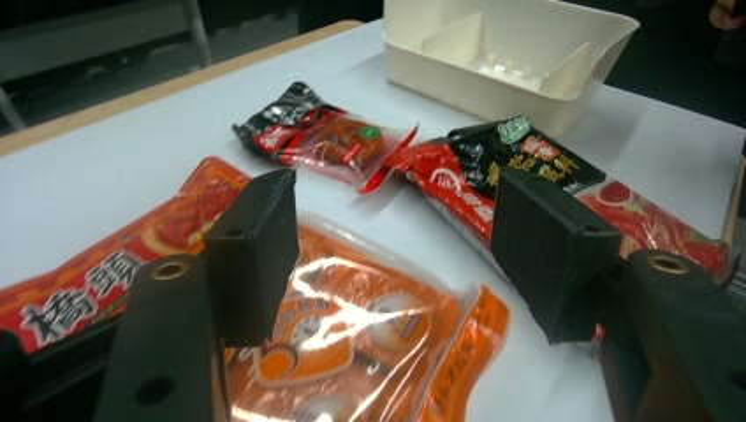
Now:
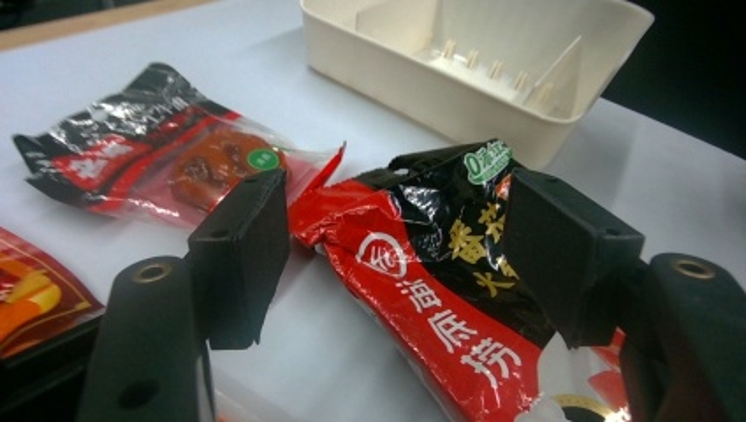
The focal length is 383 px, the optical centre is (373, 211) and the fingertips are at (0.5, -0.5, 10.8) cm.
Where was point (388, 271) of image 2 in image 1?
[449, 188]
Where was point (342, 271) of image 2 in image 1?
[423, 184]
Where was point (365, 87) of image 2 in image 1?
[428, 90]
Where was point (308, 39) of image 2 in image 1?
[388, 61]
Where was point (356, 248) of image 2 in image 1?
[429, 175]
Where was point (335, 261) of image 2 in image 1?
[418, 179]
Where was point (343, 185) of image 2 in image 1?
[420, 144]
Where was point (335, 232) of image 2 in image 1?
[417, 165]
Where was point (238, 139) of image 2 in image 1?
[352, 123]
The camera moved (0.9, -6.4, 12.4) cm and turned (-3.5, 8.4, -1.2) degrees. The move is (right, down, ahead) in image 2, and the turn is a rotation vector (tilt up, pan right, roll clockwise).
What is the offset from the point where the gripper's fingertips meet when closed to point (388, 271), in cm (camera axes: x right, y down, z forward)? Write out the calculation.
Match in image 1: (449, 188)
Lens distortion: small
Corrected for the turn = (449, 188) rotated by (3.5, -8.4, 1.2) degrees = (393, 166)
Shift in y = 166 - 271 = -105 px
Pixels from centre = 166 - 211 = -45 px
Depth = (focal length · move down - pixels from centre · move ahead) / shift = (383 · (-6.4) - (-45) · 12.4) / (-105) = (-2451.2 - (-558)) / (-105) = -1893.2 / (-105) = 18.0 cm
Right of the camera = (x - centre x) · depth / focal length = (388 - 373) · 18.0 / 383 = 0.7 cm
Down from the camera = (y - centre y) · depth / focal length = (271 - 211) · 18.0 / 383 = 2.8 cm
From the fingertips = (right, down, depth) - fingertips = (0.7, 2.8, 18.0) - (0.5, -0.5, 10.8) = (0.2, 3.3, 7.2) cm
Between the fingers? no
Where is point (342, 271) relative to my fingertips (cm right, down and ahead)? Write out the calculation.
Match in image 1: (423, 184)
Lens distortion: small
Corrected for the turn = (423, 184) rotated by (3.5, -8.4, 1.2) degrees = (367, 161)
Shift in y = 161 - 271 = -110 px
Pixels from centre = 161 - 211 = -50 px
Depth = (focal length · move down - pixels from centre · move ahead) / shift = (383 · (-6.4) - (-50) · 12.4) / (-110) = (-2451.2 - (-620)) / (-110) = -1831.2 / (-110) = 16.6 cm
Right of the camera = (x - centre x) · depth / focal length = (342 - 373) · 16.6 / 383 = -1.3 cm
Down from the camera = (y - centre y) · depth / focal length = (271 - 211) · 16.6 / 383 = 2.6 cm
From the fingertips = (right, down, depth) - fingertips = (-1.3, 2.6, 16.6) - (0.5, -0.5, 10.8) = (-1.8, 3.1, 5.8) cm
Between the fingers? no
